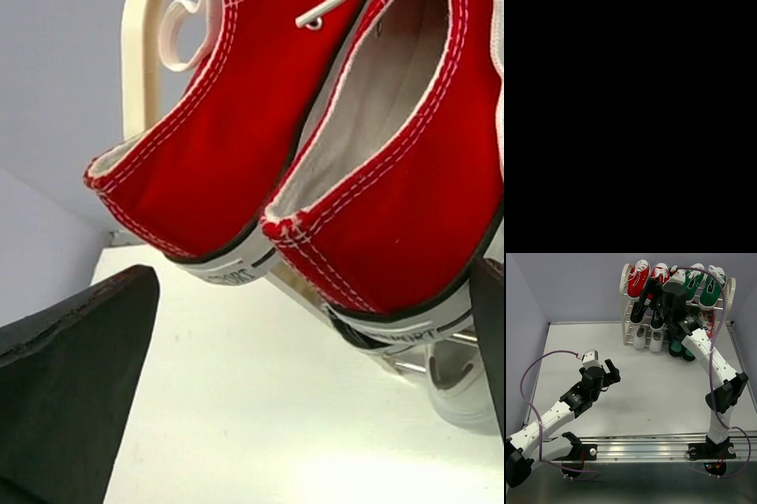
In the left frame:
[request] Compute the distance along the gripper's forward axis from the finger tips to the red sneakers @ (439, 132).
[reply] Roughly 2.1 centimetres.
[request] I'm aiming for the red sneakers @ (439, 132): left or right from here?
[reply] Right.
